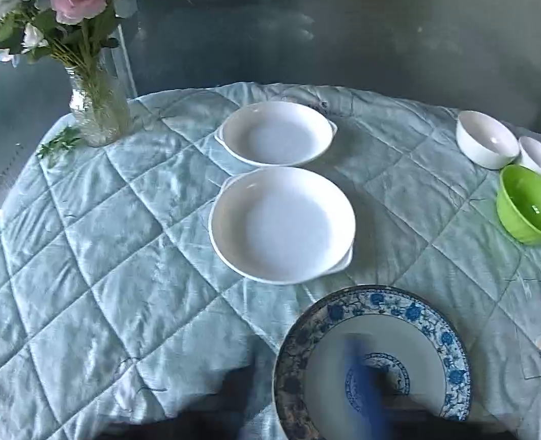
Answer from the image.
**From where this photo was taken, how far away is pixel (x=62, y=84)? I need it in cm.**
52.9cm

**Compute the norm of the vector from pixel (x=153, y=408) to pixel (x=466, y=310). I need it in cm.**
31.7cm

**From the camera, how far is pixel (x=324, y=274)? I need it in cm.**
28.3cm

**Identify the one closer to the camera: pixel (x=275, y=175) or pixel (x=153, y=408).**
pixel (x=153, y=408)

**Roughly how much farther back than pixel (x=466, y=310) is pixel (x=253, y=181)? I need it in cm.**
9.4cm

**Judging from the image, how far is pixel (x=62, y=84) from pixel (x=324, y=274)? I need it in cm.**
67.0cm

